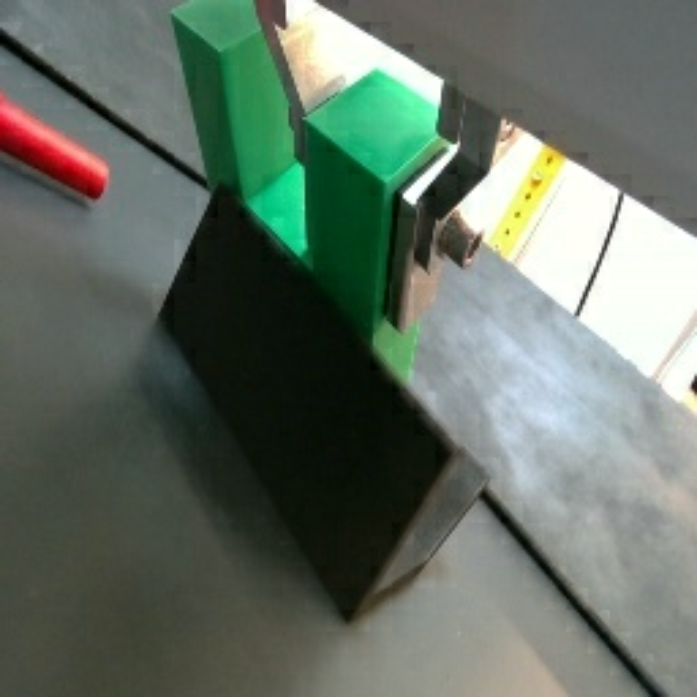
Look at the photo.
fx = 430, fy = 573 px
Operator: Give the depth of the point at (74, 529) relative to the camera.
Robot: 8.3 cm.
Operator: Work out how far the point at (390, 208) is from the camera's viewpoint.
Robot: 11.1 cm.
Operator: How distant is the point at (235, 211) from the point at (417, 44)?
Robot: 9.9 cm.
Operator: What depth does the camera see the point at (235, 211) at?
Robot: 15.9 cm.
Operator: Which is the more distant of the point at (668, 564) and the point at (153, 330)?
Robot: The point at (668, 564).
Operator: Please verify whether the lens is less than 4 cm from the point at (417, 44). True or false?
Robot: False.
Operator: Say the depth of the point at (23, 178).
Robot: 17.9 cm.
